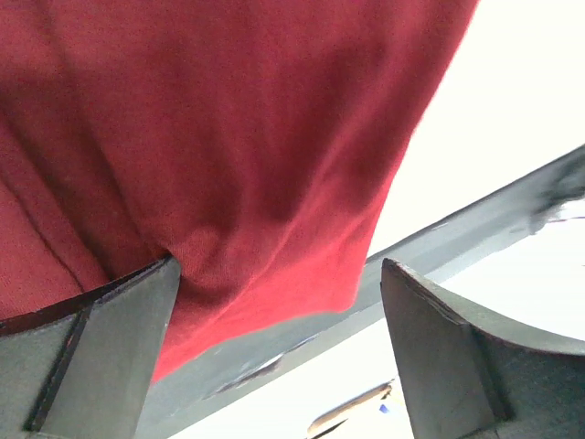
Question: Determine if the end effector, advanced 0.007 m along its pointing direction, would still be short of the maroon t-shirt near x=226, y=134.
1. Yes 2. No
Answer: 1.

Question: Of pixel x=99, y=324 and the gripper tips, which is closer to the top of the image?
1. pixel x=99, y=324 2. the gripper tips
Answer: 2.

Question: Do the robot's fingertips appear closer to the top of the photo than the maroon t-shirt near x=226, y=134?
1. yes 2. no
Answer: 2.

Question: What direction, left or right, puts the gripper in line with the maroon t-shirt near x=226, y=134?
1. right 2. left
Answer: 2.

